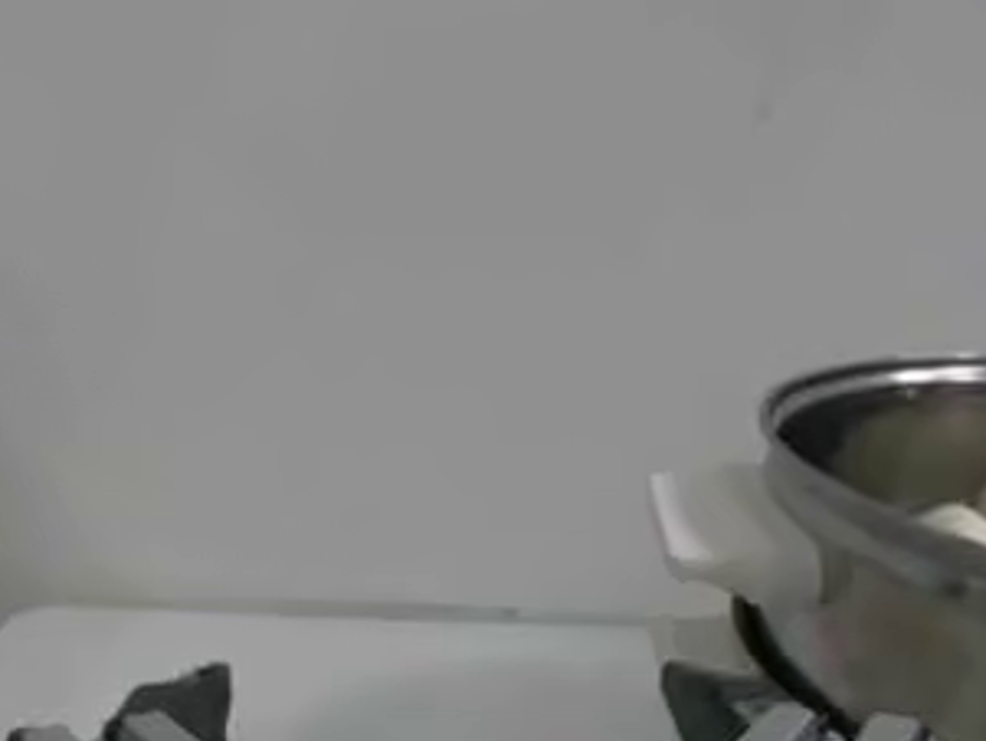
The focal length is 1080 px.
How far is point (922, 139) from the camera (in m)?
0.608
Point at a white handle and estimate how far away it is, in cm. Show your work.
Location: (735, 545)
Edges: (666, 552), (802, 531)
Apparent span = √((802 - 666)² + (552 - 531)²) = 138 px
Physical span ≈ 4.1 cm
Depth = focal length · physical span / apparent span = 1080 · 4.1 / 138 = 32.1 cm
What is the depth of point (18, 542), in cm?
73.5
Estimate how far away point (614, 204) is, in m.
0.635
